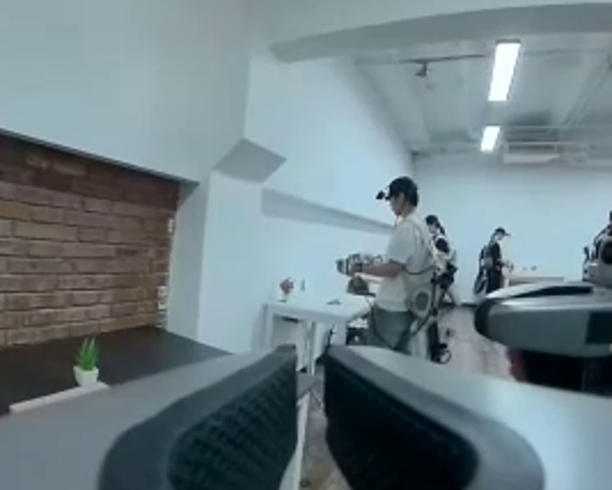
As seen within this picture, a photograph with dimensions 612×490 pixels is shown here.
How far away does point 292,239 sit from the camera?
2.64m

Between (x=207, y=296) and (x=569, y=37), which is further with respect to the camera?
(x=569, y=37)

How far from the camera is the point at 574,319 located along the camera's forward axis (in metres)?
0.19

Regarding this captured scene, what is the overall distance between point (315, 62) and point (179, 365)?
2309 mm

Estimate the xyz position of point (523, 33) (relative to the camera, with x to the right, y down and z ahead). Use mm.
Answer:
(972, -888, 1182)

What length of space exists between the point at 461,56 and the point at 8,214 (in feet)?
12.18

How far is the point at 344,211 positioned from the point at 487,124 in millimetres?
2989

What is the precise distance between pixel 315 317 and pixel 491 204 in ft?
14.54

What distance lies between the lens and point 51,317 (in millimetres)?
1067

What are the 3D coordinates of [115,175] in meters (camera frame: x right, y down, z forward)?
(-0.752, -0.254, 1.242)

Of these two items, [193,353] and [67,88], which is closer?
[67,88]

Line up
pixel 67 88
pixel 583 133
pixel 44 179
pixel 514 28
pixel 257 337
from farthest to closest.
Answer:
pixel 583 133, pixel 257 337, pixel 514 28, pixel 44 179, pixel 67 88

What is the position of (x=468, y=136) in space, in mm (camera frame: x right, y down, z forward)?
(2649, -1684, 5089)

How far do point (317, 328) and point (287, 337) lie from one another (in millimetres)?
491

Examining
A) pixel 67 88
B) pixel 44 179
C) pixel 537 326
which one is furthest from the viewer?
pixel 44 179

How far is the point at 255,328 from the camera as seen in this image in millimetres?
2255

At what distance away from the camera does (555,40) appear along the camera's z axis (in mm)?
2527

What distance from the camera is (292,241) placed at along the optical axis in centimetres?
264.1

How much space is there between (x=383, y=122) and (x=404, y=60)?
117.0 cm

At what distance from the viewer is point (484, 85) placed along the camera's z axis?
3.56 meters

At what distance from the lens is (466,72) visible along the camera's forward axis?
327.6 centimetres

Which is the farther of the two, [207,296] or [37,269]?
[207,296]

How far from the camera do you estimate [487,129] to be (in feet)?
14.57
